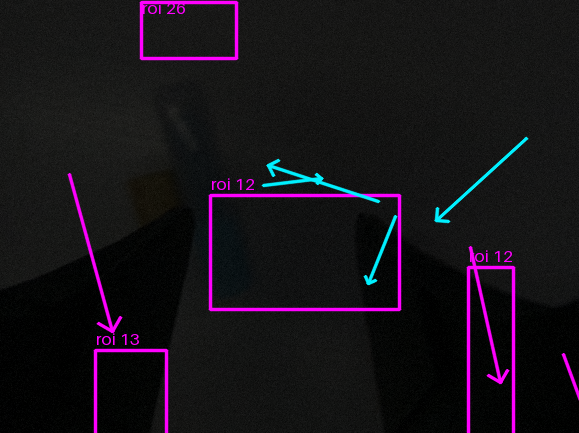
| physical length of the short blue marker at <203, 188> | 11.8 centimeters |
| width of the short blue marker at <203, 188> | 2.8 centimeters |
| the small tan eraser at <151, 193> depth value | 22.5 centimeters |
